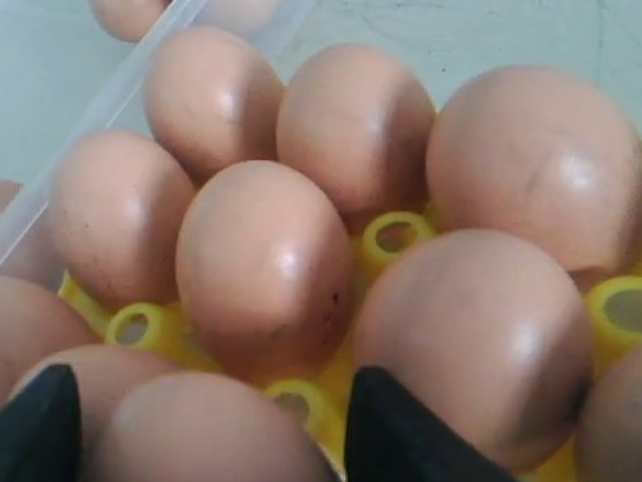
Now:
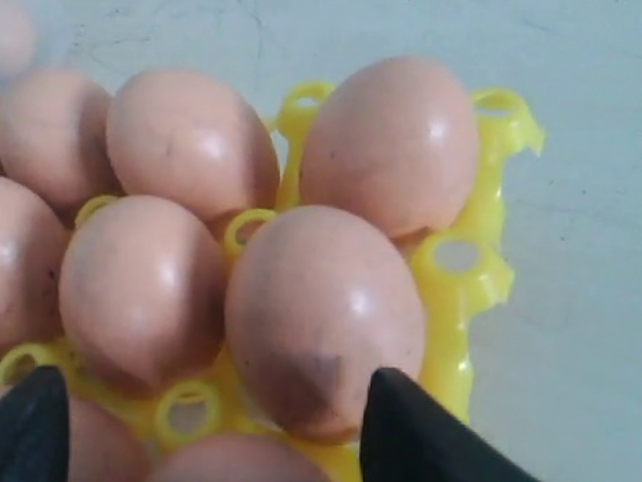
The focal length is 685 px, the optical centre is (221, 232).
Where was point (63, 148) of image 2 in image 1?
[367, 145]
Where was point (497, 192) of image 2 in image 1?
out of view
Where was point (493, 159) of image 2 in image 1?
out of view
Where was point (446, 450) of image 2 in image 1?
on the gripper
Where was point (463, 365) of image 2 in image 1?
out of view
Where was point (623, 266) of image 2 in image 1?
out of view
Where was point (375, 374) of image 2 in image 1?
on the gripper
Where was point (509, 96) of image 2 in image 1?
out of view
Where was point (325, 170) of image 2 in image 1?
out of view
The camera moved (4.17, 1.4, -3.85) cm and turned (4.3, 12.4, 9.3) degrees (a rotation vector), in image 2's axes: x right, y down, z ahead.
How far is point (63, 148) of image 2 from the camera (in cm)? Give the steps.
Match in image 1: (367, 145)
Lens distortion: small
Without the rotation = (367, 145) rotated by (-4.3, -12.4, -9.3) degrees = (205, 188)
Parallax in x = 205 − 63 = 142 px
Pixels from centre = 205 − 221 = -16 px
Depth = (focal length × move right − pixels from centre × move ahead) / parallax = (685 × 4.17 − (-16) × (-3.85)) / 142 = (2856.45 − 61.6) / 142 = 2794.85 / 142 = 19.7 cm
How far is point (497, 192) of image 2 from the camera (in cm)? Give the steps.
Match in image 1: out of view, so can't triangulate
Depth by eye ≈ 18.0 cm
